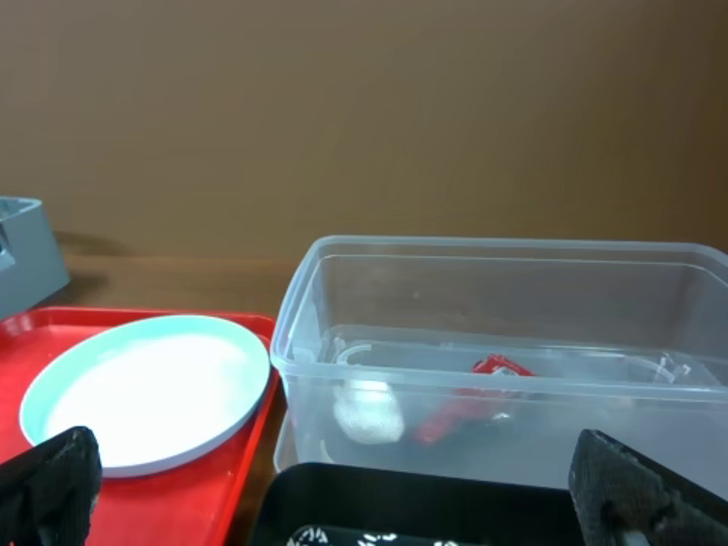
The camera sees the spot at [492, 516] at a depth of 26 cm.
The depth of the spot at [131, 81] is 54 cm.
Out of the spot at [663, 172] and the spot at [387, 364], closest to the camera is the spot at [387, 364].
Between the spot at [308, 464] and the spot at [181, 314], the lens is nearest to the spot at [308, 464].
The spot at [217, 178] appears at a camera distance of 58 cm.
